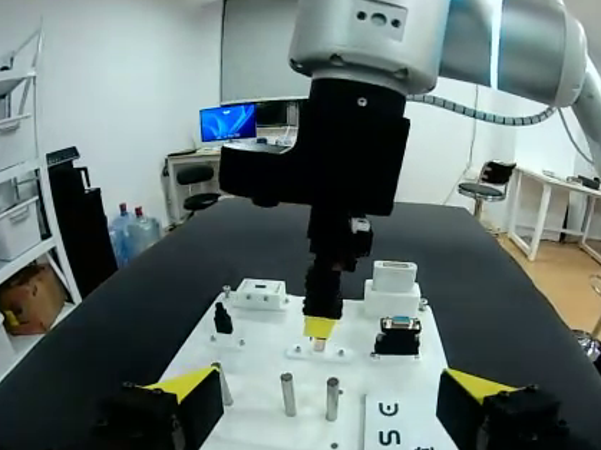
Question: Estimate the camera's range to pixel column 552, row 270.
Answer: Roughly 187.1 cm.

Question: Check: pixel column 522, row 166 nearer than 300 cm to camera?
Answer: Yes.

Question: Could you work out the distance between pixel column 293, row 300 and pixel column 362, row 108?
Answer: Roughly 24.6 cm.

